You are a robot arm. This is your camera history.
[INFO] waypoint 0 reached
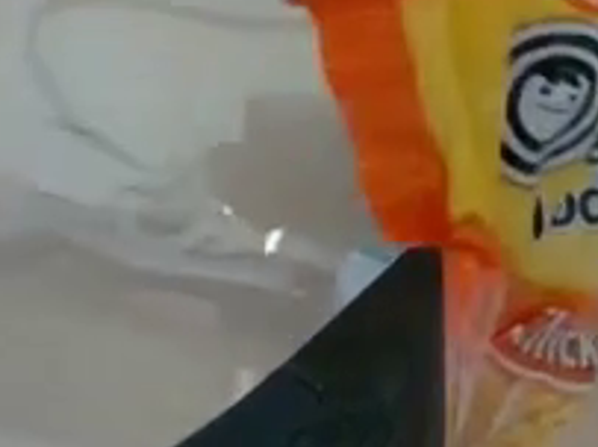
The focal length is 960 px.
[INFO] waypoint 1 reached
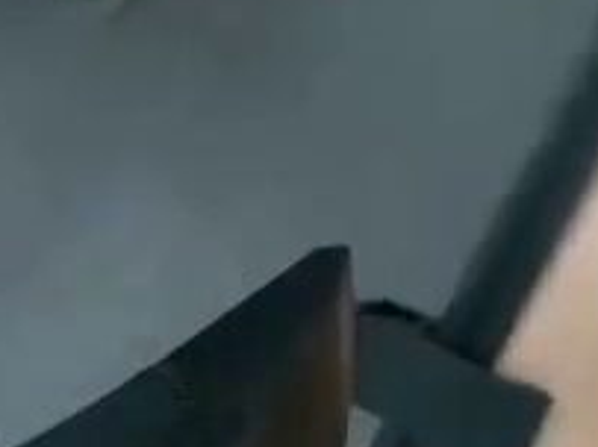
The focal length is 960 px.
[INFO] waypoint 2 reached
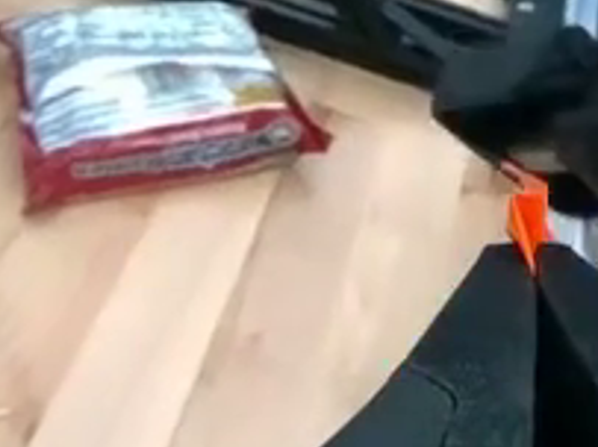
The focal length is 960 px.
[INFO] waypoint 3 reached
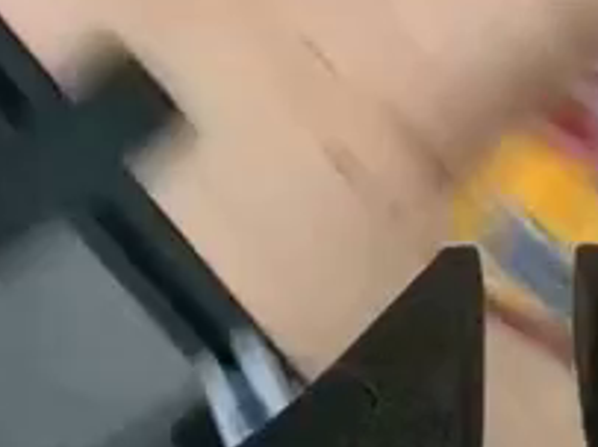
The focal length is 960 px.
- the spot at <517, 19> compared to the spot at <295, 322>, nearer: the spot at <517, 19>
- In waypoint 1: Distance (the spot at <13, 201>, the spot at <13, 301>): 9.0 cm
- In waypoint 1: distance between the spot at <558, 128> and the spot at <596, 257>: 3.8 cm
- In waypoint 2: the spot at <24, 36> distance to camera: 47.0 cm
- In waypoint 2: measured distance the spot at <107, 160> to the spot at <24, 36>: 8.2 cm
